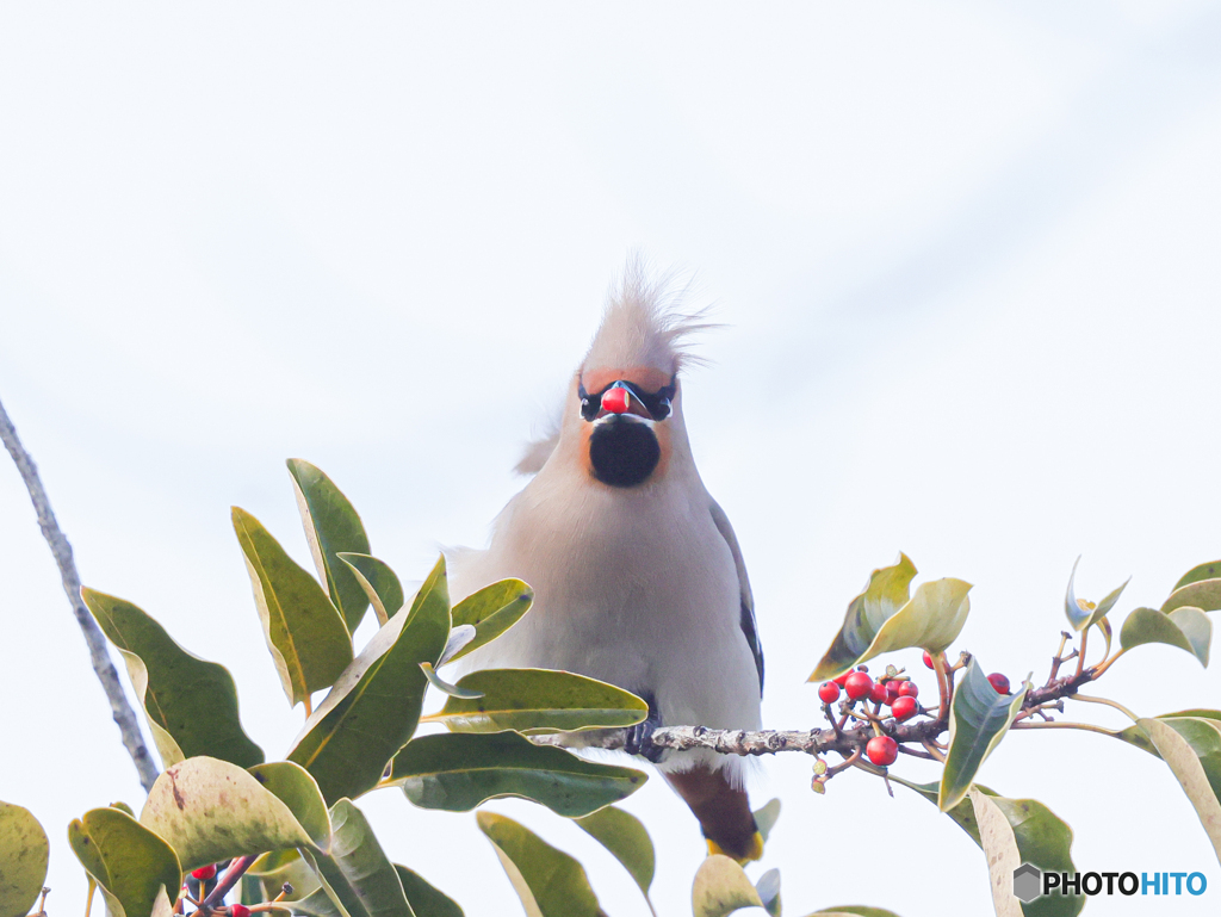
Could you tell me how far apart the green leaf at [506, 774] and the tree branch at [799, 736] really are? 0.063 meters
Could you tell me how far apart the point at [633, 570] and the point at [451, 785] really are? 0.168 meters
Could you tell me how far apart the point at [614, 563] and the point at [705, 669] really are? 0.045 meters
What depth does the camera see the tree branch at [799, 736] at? 0.340 meters
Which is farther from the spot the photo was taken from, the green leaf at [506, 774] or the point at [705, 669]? The point at [705, 669]
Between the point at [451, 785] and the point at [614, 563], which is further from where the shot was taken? The point at [614, 563]
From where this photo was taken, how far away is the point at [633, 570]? 0.481 meters
